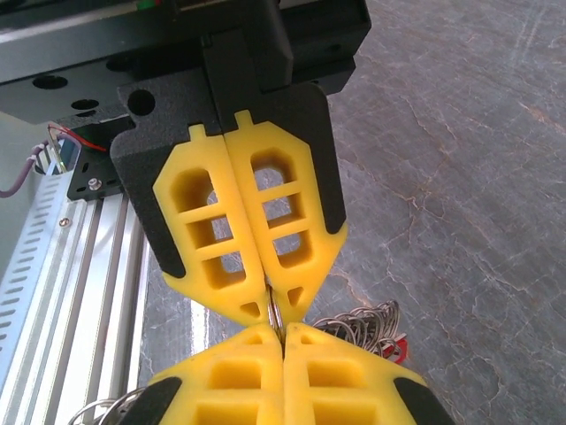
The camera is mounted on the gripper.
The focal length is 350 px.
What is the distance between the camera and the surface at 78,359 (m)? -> 0.271
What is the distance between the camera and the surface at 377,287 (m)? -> 0.262
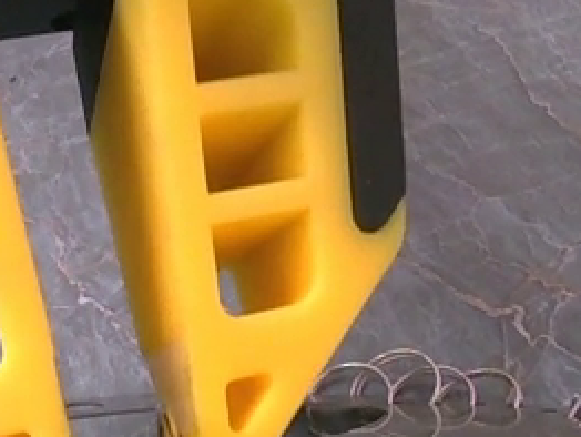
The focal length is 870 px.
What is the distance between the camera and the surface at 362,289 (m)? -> 0.094
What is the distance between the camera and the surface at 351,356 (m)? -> 0.233
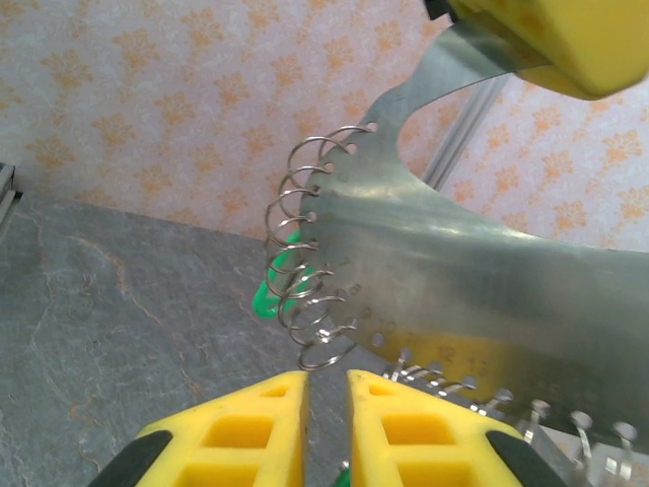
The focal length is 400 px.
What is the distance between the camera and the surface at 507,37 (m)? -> 0.113
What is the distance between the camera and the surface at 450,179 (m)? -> 0.873
